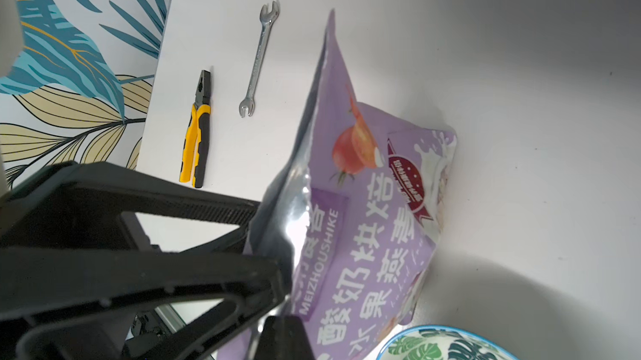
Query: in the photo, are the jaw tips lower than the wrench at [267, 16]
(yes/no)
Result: yes
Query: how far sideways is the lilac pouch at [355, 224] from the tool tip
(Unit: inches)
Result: 1.2 inches right
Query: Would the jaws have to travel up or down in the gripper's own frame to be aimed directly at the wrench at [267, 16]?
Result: up
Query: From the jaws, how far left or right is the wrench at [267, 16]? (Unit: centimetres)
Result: 2.3 centimetres left
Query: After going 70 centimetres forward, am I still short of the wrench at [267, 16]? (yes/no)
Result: no
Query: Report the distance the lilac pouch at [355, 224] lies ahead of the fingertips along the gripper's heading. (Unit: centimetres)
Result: 3.5 centimetres
